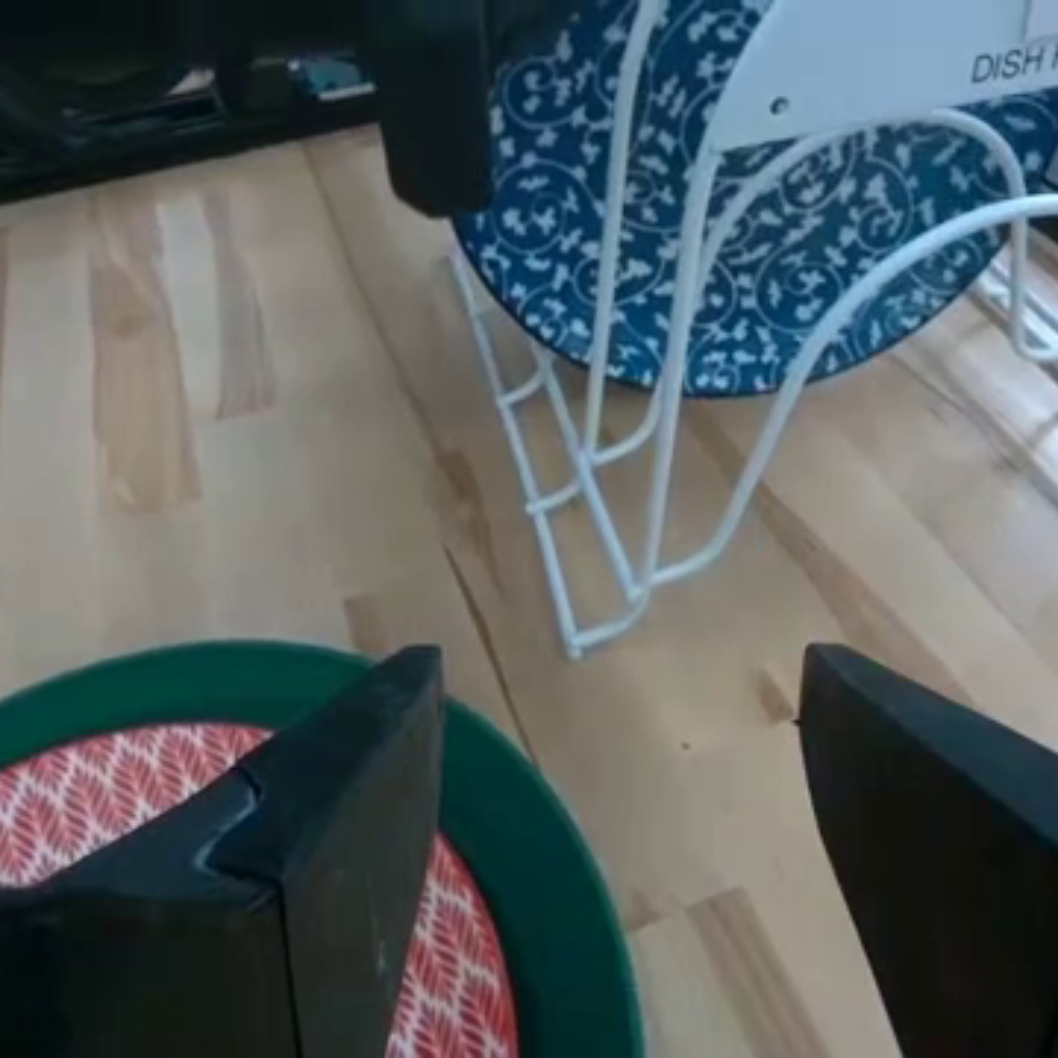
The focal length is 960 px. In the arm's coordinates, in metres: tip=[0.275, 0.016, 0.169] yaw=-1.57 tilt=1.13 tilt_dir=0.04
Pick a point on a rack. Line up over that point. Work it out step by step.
Rack: pixel (839, 74)
Spot straight below the gripper: below the picture
Offset right in the picture ≈ 0.051 m
Offset up in the picture ≈ 0.165 m
Picture right, in the arm's axes = (cos(yaw), sin(yaw)) = (cos(-1.57), sin(-1.57)) = (0.001, -1.000)
Picture up, in the arm's axes = (-sin(yaw), cos(yaw)) = (1.000, 0.001)
Move = offset right × picture right + offset up × picture up = 0.051 × (0.001, -1.000) + 0.165 × (1.000, 0.001) = (0.165, -0.051) m
Target = tip + move = (0.275, 0.016) + (0.165, -0.051) = (0.440, -0.035) m
Length of the move = √(0.165² + (-0.051)²) = 0.173 m
Lined up before moving (within 0.02 m)? 0.173 ≥ 0.02, so no
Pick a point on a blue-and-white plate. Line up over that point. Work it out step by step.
Blue-and-white plate: pixel (903, 174)
Spot straight below the gripper: below the picture
Offset right in the picture ≈ 0.107 m
Offset up in the picture ≈ 0.280 m
Picture right, in the arm's axes = (cos(yaw), sin(yaw)) = (cos(-1.57), sin(-1.57)) = (0.001, -1.000)
Picture up, in the arm's axes = (-sin(yaw), cos(yaw)) = (1.000, 0.001)
Move = offset right × picture right + offset up × picture up = 0.107 × (0.001, -1.000) + 0.280 × (1.000, 0.001) = (0.280, -0.107) m
Target = tip + move = (0.275, 0.016) + (0.280, -0.107) = (0.555, -0.091) m
Length of the move = √(0.280² + (-0.107)²) = 0.300 m
Lined up before moving (within 0.02 m)? 0.300 ≥ 0.02, so no
